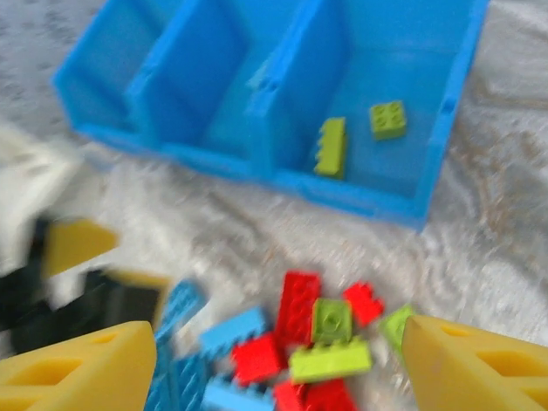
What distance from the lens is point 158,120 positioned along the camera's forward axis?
382 millimetres

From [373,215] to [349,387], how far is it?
0.489ft

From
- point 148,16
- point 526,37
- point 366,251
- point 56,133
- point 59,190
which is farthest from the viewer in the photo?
point 56,133

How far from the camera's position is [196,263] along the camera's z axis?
1.257 ft

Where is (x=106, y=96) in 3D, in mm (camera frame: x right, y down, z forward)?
(-239, -155, 482)

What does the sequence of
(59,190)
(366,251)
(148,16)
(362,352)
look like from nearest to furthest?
(59,190), (362,352), (366,251), (148,16)

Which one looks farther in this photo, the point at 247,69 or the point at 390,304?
the point at 247,69

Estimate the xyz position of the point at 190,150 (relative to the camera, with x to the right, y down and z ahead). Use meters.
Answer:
(-0.092, -0.061, 0.377)

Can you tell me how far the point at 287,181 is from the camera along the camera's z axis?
12.70 inches

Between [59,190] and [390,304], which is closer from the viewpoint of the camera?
[59,190]

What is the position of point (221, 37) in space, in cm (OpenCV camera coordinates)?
(-6.8, -21.6, 43.7)

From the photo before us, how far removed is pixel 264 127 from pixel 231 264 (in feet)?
0.51

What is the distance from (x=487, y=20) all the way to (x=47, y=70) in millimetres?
612

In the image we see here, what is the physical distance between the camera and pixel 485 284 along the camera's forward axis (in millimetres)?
286

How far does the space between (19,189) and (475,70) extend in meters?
0.43

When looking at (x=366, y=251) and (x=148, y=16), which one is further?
(x=148, y=16)

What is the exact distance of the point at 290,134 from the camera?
1.104ft

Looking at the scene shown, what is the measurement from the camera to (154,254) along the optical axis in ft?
1.33

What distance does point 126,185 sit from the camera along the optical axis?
0.47 m

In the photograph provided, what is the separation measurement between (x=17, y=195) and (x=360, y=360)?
0.26 m

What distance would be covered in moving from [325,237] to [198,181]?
180mm

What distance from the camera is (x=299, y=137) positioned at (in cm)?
35.8

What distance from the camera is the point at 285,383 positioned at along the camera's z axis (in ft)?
0.91
